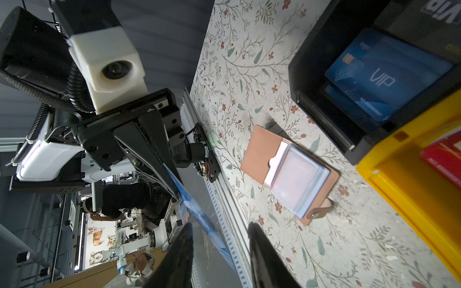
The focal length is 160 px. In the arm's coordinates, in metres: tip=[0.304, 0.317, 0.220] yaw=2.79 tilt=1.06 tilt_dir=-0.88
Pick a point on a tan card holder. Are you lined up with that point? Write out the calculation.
Tan card holder: at (292, 174)
Going straight down, the gripper lands at: (355, 181)
Gap right in the picture ≈ -0.084 m
Gap up in the picture ≈ -0.005 m (as if seen from straight overhead; perspective puts the point's pixel above the landing spot)
Picture right, in the arm's axes = (cos(yaw), sin(yaw)) = (cos(2.79), sin(2.79)) = (-0.939, 0.344)
Picture up, in the arm's axes = (-sin(yaw), cos(yaw)) = (-0.344, -0.939)
Move = gap right × picture right + gap up × picture up = -0.084 × (-0.939, 0.344) + (-0.005) × (-0.344, -0.939) = (0.081, -0.024) m
Goal = tip + move = (0.304, 0.317) + (0.081, -0.024) = (0.385, 0.293) m
Distance to move = √(0.081² + (-0.024)²) = 0.084 m
Lined up (within 0.02 m)? 0.084 ≥ 0.02, so no
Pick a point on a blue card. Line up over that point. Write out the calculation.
Blue card: at (386, 77)
Going straight down, the gripper lands at: (355, 181)
Gap right in the picture ≈ 0.033 m
Gap up in the picture ≈ 0.111 m
Picture right, in the arm's axes = (cos(yaw), sin(yaw)) = (cos(2.79), sin(2.79)) = (-0.939, 0.344)
Picture up, in the arm's axes = (-sin(yaw), cos(yaw)) = (-0.344, -0.939)
Move = gap right × picture right + gap up × picture up = 0.033 × (-0.939, 0.344) + 0.111 × (-0.344, -0.939) = (-0.069, -0.093) m
Goal = tip + move = (0.304, 0.317) + (-0.069, -0.093) = (0.235, 0.224) m
Distance to move = √((-0.069)² + (-0.093)²) = 0.116 m
Lined up already (within 0.02 m)? 0.116 ≥ 0.02, so no
